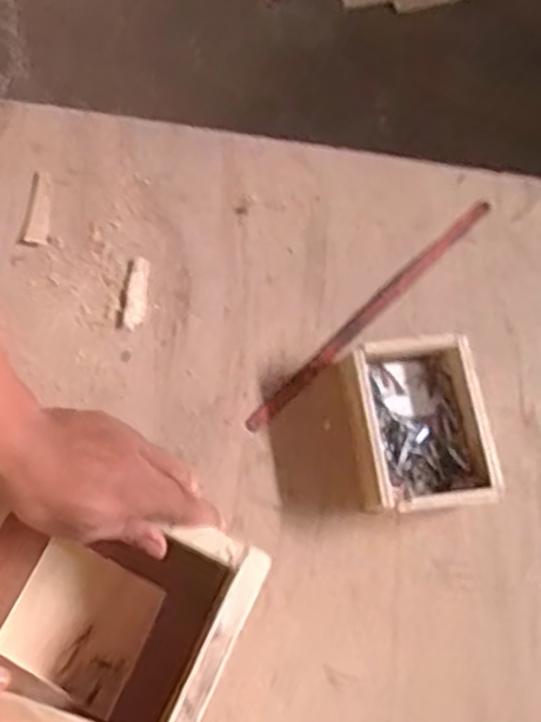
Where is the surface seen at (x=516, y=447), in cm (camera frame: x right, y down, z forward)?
(19.5, 6.7, 69.0)

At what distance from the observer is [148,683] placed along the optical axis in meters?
0.574

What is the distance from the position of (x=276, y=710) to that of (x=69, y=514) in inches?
8.91

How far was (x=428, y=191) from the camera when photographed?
2.361ft

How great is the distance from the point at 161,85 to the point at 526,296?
119.3 cm

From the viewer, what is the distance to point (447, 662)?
0.633 metres

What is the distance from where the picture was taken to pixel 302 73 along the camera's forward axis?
1758 millimetres

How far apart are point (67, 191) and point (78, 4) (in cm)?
117.1

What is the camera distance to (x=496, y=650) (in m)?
0.647

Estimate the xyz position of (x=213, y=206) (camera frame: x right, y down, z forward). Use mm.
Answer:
(-54, -140, 682)

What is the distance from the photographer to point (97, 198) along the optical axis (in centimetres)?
66.8

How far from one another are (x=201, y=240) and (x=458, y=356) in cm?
23.1

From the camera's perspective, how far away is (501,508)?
668 mm

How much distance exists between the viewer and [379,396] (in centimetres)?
64.7

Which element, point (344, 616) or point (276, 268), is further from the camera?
point (276, 268)

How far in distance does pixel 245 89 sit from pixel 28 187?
1.161m

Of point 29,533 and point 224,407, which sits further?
point 224,407

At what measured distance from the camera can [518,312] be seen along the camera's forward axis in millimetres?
713

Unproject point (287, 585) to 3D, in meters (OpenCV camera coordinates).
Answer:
(0.007, 0.169, 0.622)

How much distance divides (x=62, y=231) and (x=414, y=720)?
1.540ft

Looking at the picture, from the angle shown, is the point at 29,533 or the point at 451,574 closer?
the point at 29,533
